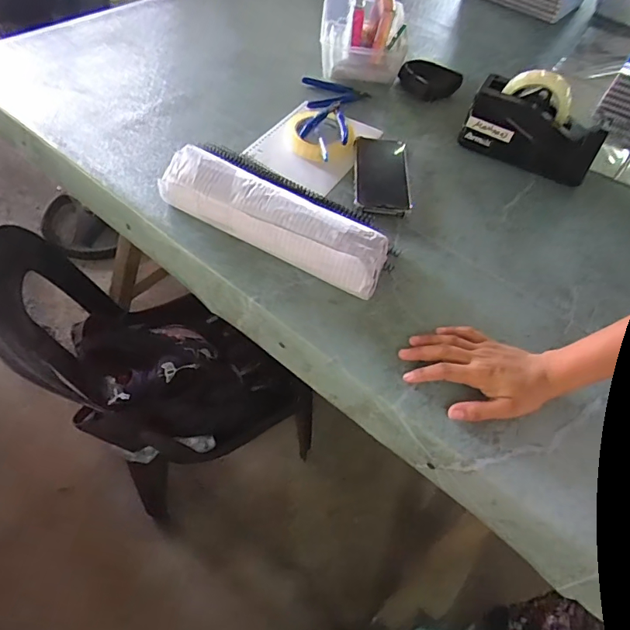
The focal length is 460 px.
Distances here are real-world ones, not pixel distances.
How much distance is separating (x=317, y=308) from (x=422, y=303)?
13.1cm

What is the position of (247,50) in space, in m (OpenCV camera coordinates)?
(-0.133, -0.518, 0.909)

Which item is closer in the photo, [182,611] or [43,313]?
[182,611]

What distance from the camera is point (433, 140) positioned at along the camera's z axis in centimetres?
80.0

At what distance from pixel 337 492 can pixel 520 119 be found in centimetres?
97.7

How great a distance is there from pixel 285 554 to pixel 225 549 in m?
0.152

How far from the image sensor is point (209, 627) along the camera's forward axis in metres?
1.055

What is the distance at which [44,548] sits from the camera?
1.093 meters

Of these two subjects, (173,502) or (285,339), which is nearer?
(285,339)

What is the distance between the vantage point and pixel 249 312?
0.547 metres

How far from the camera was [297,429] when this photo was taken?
128.1 cm

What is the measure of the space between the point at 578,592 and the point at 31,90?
0.987 meters

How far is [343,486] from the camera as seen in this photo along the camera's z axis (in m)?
1.258

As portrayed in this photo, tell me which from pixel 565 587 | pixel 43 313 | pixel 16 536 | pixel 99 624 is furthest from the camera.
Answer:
pixel 43 313

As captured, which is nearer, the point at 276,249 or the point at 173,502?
the point at 276,249

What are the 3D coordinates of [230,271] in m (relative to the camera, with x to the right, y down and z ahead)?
(-0.102, -0.052, 0.558)

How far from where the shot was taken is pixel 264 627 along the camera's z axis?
1074 millimetres

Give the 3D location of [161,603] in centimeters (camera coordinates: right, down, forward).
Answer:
(-34.9, 65.7, 105.8)

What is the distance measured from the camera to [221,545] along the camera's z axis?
3.783 feet

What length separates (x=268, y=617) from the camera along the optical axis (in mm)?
1087

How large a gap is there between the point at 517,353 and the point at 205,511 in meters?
0.957

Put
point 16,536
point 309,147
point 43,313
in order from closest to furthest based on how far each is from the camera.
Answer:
point 309,147 < point 16,536 < point 43,313

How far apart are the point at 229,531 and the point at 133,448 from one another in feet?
1.766
